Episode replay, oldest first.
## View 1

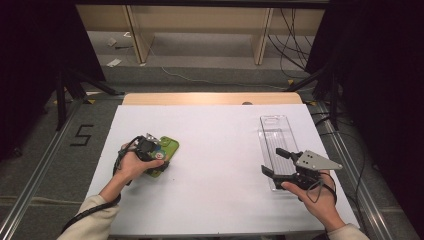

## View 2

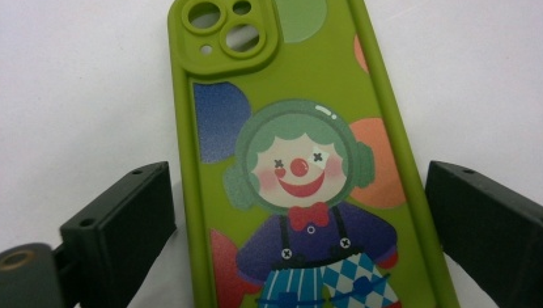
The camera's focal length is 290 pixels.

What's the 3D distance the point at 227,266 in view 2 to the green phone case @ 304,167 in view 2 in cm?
The distance separating the point at 227,266 in view 2 and the green phone case @ 304,167 in view 2 is roughly 4 centimeters.

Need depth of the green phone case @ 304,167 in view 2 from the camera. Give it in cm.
The range from the camera to the green phone case @ 304,167 in view 2 is 10 centimeters.

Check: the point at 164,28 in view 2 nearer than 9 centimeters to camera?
No.

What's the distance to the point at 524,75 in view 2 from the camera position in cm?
Seen from the camera, the point at 524,75 in view 2 lies at a depth of 11 centimeters.

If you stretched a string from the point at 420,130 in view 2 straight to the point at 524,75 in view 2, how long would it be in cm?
From the point at 420,130 in view 2 to the point at 524,75 in view 2 it is 5 centimeters.

